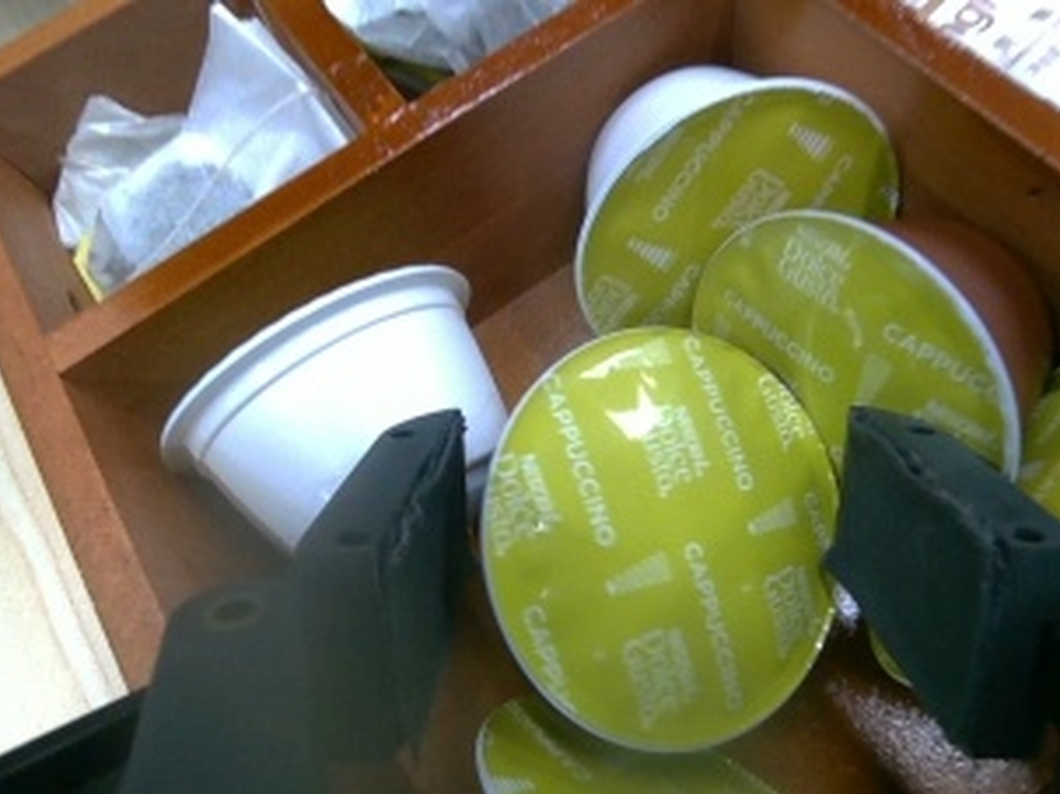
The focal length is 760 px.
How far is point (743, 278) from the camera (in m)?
0.11
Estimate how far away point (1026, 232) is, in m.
0.10
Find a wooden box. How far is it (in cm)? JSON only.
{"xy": [453, 187], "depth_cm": 12.1}
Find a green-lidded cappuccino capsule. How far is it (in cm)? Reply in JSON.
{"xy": [659, 498], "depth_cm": 9.6}
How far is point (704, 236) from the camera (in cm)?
11.8
